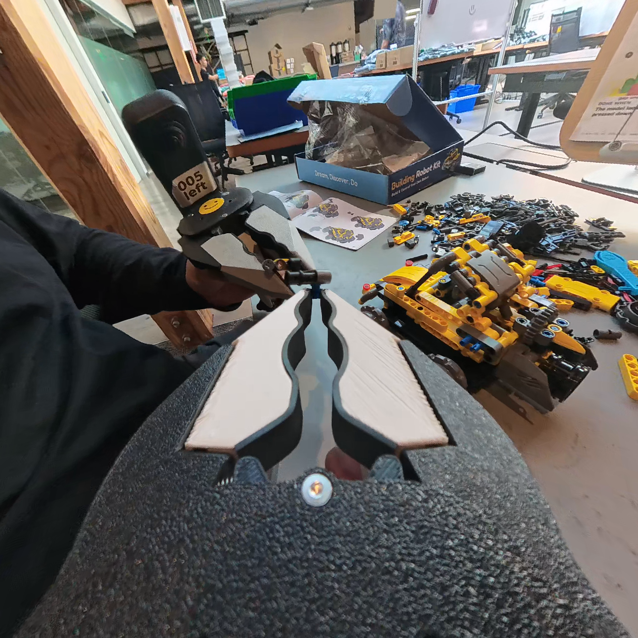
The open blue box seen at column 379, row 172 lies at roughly 20.3in from the camera.
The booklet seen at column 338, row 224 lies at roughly 18.9in from the camera.
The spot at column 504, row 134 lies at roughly 105.1in from the camera.
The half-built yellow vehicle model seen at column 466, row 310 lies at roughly 7.9in from the camera.
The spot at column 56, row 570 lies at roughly 5.9in from the camera.
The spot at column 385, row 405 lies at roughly 2.9in from the camera.
